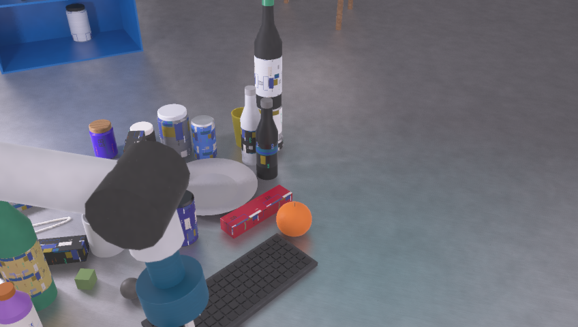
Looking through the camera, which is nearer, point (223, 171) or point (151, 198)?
point (151, 198)

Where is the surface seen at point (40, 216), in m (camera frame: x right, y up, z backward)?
(-0.611, -0.130, -1.149)

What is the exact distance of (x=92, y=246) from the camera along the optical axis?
3.379ft

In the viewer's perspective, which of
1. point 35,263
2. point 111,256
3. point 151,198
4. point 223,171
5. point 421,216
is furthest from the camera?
point 223,171

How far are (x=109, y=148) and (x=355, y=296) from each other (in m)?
0.816

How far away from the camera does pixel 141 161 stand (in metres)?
0.479

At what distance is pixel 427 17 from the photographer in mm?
2575

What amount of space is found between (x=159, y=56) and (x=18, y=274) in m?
1.341

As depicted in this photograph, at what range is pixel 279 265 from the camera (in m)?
1.009

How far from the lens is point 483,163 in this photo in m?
1.386

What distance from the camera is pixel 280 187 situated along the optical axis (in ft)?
3.970

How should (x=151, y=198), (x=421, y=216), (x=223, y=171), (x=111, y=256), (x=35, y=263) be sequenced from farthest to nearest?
(x=223, y=171), (x=421, y=216), (x=111, y=256), (x=35, y=263), (x=151, y=198)

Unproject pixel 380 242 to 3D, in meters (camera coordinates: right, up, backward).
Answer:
(0.216, -0.185, -1.099)

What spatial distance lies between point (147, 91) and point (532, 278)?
4.523ft

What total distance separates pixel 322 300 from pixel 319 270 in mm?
81

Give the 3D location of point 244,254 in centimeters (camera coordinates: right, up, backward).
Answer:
(-9.9, -20.2, -103.8)

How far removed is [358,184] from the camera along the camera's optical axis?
1283mm

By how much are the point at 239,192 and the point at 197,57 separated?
0.989 meters

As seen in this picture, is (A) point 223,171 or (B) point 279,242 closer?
(B) point 279,242

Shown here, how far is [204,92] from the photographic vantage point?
1.736m

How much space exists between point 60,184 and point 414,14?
248.8 centimetres

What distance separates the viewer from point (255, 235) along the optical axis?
1109mm

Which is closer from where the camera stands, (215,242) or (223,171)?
(215,242)
